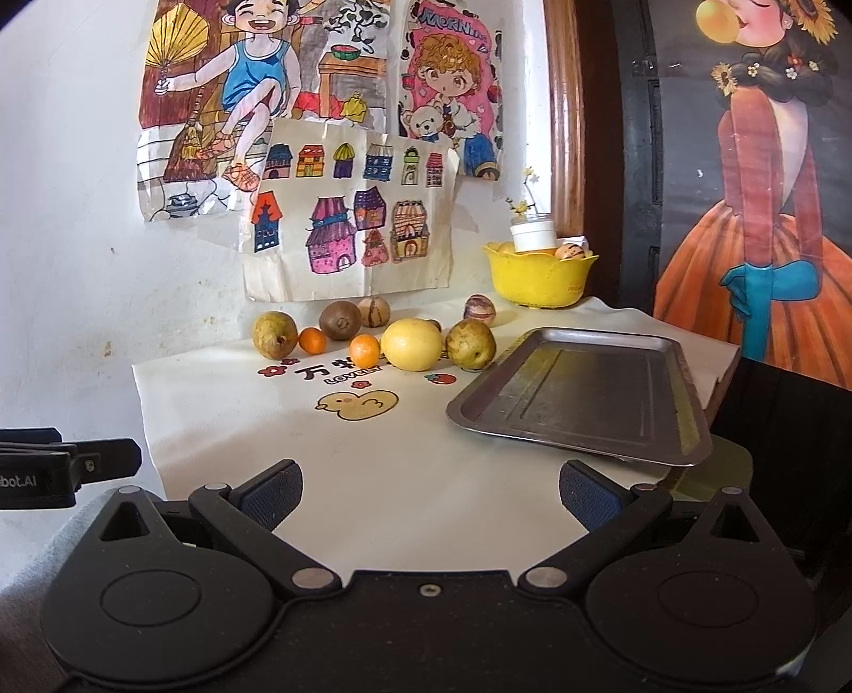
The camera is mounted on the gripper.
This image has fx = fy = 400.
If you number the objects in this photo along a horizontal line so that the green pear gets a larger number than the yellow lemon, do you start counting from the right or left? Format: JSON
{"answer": "right"}
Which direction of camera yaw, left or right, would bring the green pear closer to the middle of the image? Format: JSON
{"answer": "left"}
